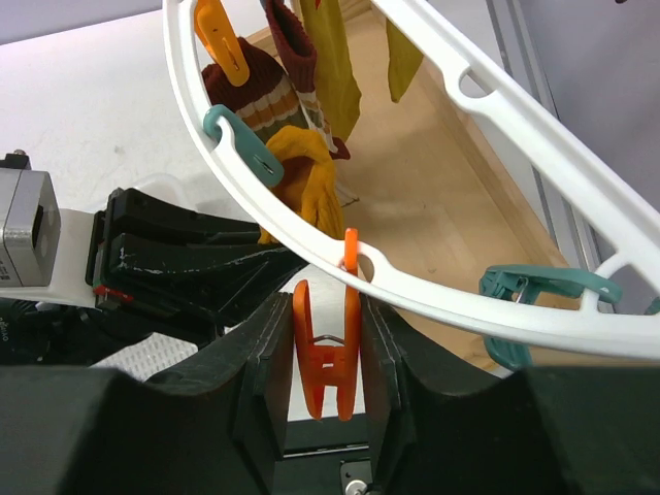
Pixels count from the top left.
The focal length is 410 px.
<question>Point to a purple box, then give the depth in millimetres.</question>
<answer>I don't see a purple box.</answer>
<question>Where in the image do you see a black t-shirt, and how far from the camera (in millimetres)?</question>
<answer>I'd need a view that shows the black t-shirt, and this one doesn't.</answer>
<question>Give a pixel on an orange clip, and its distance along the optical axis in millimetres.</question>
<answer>x=328, y=356, 133 mm</answer>
